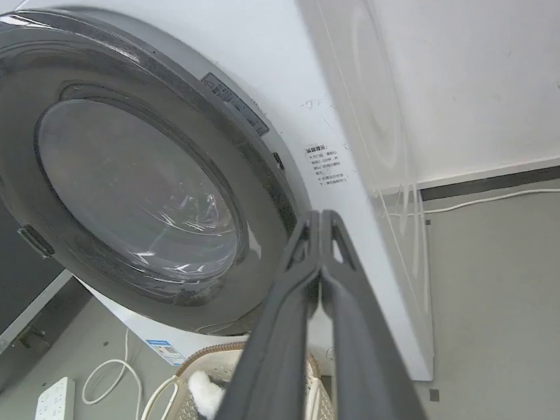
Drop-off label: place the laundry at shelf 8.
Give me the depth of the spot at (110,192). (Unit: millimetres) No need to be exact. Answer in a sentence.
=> It's roughly 510 millimetres from the lens.
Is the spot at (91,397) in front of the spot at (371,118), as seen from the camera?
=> No.
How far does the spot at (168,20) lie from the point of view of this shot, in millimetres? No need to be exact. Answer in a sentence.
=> I'd say 288 millimetres.
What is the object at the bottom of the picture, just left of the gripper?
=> A basket with a white item inside
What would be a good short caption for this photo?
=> Gripper facing a front-loading washing machine
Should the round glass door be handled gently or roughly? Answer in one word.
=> Gently
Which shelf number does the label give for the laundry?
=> The label says the laundry goes at shelf 8.
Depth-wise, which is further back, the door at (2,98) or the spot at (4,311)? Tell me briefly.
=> The spot at (4,311), by depth.
